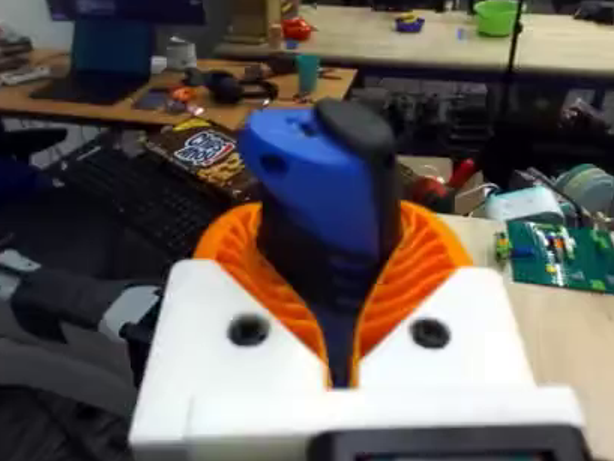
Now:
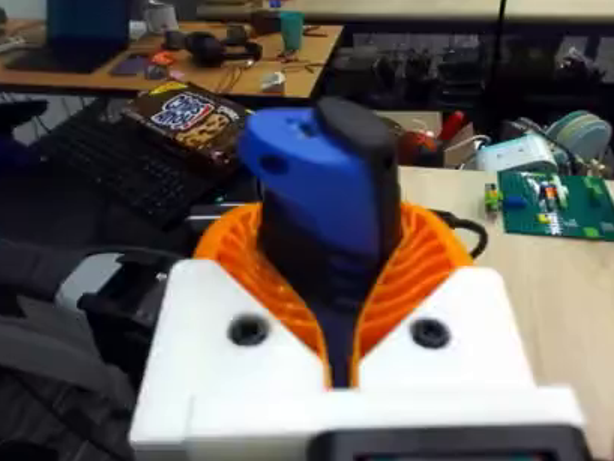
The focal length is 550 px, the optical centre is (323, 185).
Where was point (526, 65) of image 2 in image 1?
[533, 114]
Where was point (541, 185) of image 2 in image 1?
[549, 236]
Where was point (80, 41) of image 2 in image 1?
[102, 73]
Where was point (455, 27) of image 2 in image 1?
[465, 76]
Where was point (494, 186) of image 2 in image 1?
[503, 235]
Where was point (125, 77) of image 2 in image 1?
[146, 110]
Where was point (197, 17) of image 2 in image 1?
[216, 55]
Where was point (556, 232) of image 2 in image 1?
[563, 283]
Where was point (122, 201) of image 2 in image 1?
[143, 234]
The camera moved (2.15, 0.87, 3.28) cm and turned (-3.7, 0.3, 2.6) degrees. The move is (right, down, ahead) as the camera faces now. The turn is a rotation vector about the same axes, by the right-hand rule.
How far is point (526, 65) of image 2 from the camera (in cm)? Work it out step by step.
In image 1: (533, 114)
Lens distortion: small
Corrected for the turn = (533, 114) rotated by (3.7, -0.3, -2.6) degrees = (528, 68)
Parallax in y = 68 - 65 = 3 px, too small to triangulate
Depth by eye ~ 255.4 cm
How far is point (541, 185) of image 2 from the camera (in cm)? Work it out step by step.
In image 1: (549, 236)
Lens distortion: small
Corrected for the turn = (549, 236) rotated by (3.7, -0.3, -2.6) degrees = (546, 190)
Parallax in x = 546 - 541 = 5 px, too small to triangulate
Depth by eye ~ 83.7 cm
